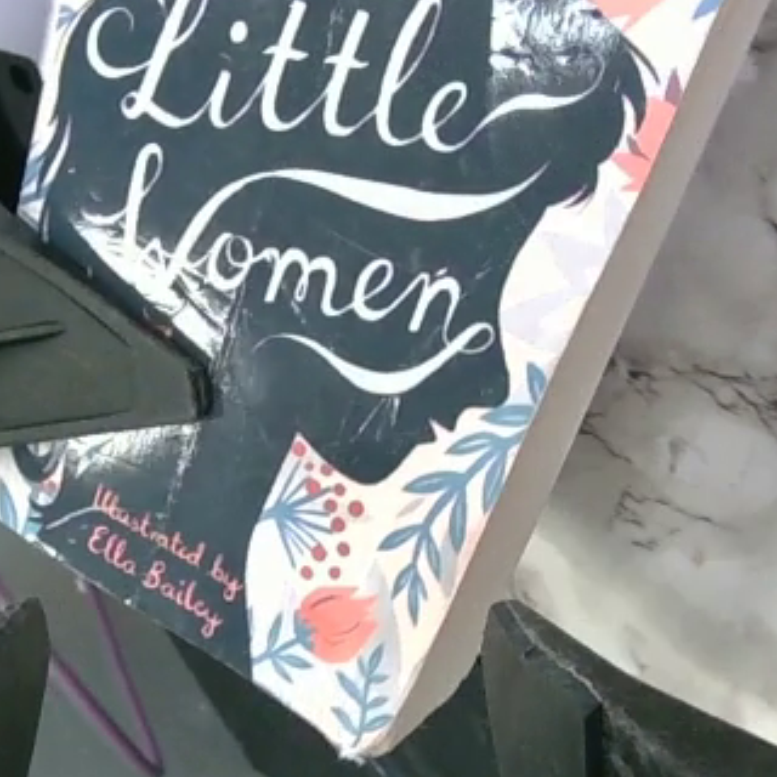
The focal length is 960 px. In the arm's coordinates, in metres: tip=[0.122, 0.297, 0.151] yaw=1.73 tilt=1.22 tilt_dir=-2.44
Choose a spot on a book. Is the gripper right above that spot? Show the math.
Book: pixel (375, 154)
Spot straight below the gripper: (749, 595)
Offset right in the image ≈ -0.002 m
Offset up in the image ≈ 0.083 m
Image right, in the arm's axes = (cos(yaw), sin(yaw)) = (cos(1.73), sin(1.73)) = (-0.159, 0.987)
Image up, in the arm's axes = (-sin(yaw), cos(yaw)) = (-0.987, -0.159)
Move = offset right × image right + offset up × image up = -0.002 × (-0.159, 0.987) + 0.083 × (-0.987, -0.159) = (-0.082, -0.015) m
Target = tip + move = (0.122, 0.297) + (-0.082, -0.015) = (0.040, 0.282) m
Distance to move = √((-0.082)² + (-0.015)²) = 0.083 m
Lined up (within 0.02 m)? 0.083 ≥ 0.02, so no
